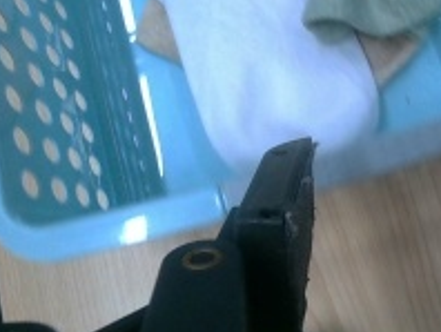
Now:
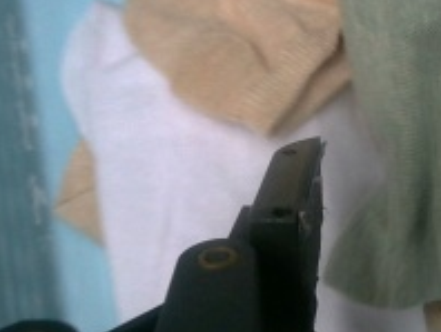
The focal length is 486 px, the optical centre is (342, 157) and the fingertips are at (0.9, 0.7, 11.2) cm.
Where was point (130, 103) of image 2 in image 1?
out of view
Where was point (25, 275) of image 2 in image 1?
[119, 83]
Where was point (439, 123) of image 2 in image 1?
out of view
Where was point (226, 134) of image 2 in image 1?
out of view
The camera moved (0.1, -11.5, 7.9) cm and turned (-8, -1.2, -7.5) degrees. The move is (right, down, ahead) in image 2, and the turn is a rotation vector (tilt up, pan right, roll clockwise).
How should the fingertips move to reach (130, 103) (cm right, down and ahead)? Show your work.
Same point in image 1: out of view, so can't triangulate
Depth ~ 13.3 cm
Right of the camera = (x - centre x) * depth / focal length = (130 - 342) * 13.3 / 486 = -5.8 cm
Down from the camera = (y - centre y) * depth / focal length = (103 - 157) * 13.3 / 486 = -1.5 cm
From the fingertips = (right, down, depth) - fingertips = (-5.8, -1.5, 13.3) - (0.9, 0.7, 11.2) = (-6.7, -2.2, 2.1) cm
Between the fingers? no
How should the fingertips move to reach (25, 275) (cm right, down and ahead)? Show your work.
Same point in image 1: (119, 83)
Lens distortion: small
Corrected for the turn = (119, 83) rotated by (8, 1.2, 7.5) degrees = (140, -16)
Parallax in y = -16 - 275 = -291 px
Pixels from centre = -16 - 157 = -173 px
Depth = (focal length * move down - pixels from centre * move ahead) / parallax = (486 * (-11.5) - (-173) * 7.9) / (-291) = (-5589 - (-1366.7)) / (-291) = -4222.3 / (-291) = 14.5 cm
Right of the camera = (x - centre x) * depth / focal length = (25 - 342) * 14.5 / 486 = -9.5 cm
Down from the camera = (y - centre y) * depth / focal length = (275 - 157) * 14.5 / 486 = 3.5 cm
From the fingertips = (right, down, depth) - fingertips = (-9.5, 3.5, 14.5) - (0.9, 0.7, 11.2) = (-10.4, 2.8, 3.3) cm
Between the fingers? no
